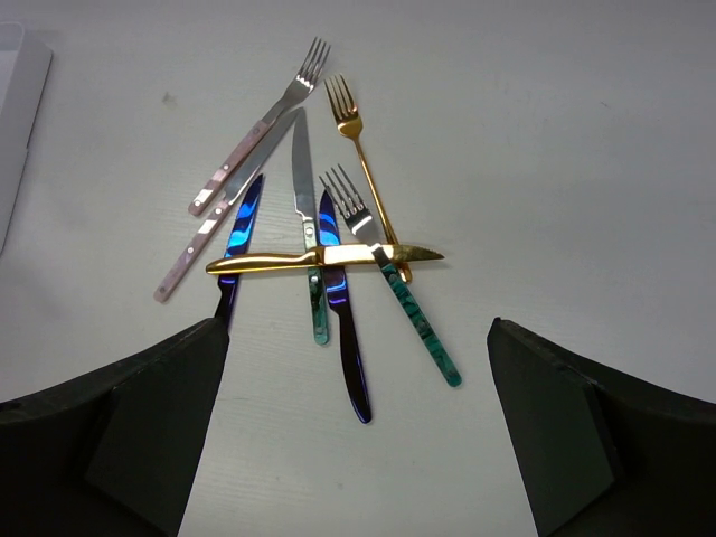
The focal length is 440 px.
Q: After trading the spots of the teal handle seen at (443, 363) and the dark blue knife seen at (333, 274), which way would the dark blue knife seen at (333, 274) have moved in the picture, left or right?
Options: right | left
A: right
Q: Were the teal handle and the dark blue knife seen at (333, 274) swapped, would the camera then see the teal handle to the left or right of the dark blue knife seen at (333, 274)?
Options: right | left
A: left
